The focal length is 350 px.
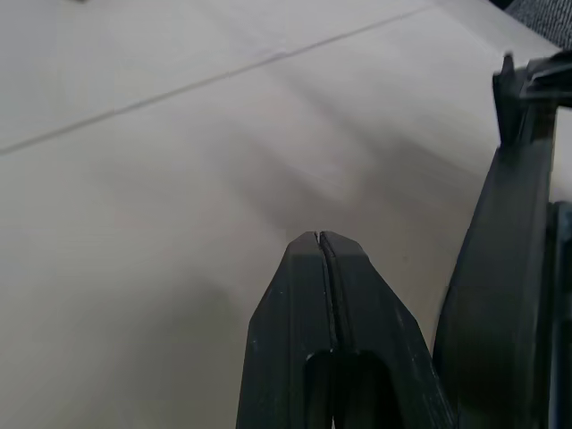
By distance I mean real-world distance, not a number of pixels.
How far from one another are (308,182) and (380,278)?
10.7cm

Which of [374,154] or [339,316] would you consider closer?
[339,316]

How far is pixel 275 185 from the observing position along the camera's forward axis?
16.5 cm

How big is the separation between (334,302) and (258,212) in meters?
0.091

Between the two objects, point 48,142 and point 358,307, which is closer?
point 358,307

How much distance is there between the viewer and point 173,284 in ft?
0.388

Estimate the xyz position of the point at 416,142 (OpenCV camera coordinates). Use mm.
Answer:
(85, -48, 230)

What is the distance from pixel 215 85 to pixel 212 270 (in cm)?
11.6

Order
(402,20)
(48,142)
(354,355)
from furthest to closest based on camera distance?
1. (402,20)
2. (48,142)
3. (354,355)

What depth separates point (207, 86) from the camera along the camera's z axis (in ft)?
0.634

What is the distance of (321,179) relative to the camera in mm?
178

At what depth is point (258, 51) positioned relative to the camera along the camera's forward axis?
234 mm

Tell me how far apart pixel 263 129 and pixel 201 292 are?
100mm

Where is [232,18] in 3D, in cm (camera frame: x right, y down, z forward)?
(-3.8, -14.1, 25.0)

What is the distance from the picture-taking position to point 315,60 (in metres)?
0.253

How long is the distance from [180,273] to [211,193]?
0.134 ft

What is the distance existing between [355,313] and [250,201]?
0.098 m

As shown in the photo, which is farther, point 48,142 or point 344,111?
point 344,111

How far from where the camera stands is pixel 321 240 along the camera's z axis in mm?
85

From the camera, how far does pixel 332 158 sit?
19.1 cm

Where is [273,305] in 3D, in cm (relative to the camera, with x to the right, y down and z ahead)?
(-0.2, 1.7, 6.7)

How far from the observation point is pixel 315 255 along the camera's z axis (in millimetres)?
75

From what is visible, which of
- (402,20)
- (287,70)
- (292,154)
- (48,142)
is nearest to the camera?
(48,142)
